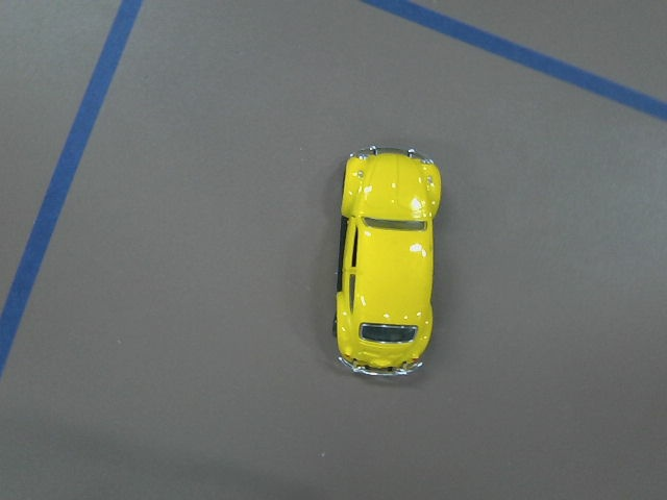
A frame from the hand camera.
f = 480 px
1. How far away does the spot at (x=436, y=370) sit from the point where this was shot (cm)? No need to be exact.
Its depth is about 26 cm.
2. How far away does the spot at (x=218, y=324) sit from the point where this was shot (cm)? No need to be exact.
Its depth is about 25 cm.
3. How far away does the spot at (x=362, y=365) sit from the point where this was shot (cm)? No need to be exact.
Its depth is about 25 cm.
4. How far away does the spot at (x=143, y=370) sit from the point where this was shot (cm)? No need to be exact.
Its depth is about 25 cm.
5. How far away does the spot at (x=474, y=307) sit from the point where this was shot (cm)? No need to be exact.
Its depth is about 26 cm.
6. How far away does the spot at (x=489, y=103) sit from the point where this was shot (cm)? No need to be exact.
Its depth is about 26 cm.
